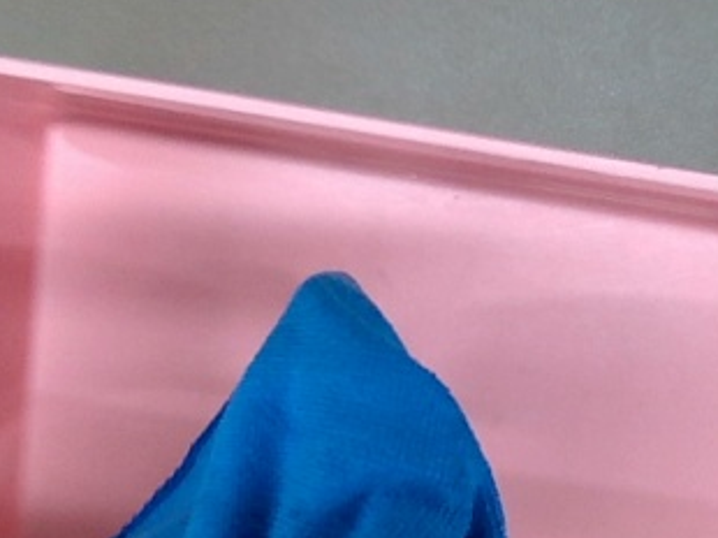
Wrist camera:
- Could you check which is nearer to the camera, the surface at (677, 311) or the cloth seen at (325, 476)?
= cloth seen at (325, 476)
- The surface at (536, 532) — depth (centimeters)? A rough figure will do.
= 32
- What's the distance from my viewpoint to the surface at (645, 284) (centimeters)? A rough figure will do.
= 30
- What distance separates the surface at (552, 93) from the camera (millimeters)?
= 299
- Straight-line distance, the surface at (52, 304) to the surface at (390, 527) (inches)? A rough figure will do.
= 8
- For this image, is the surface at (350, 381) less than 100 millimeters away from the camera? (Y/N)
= N
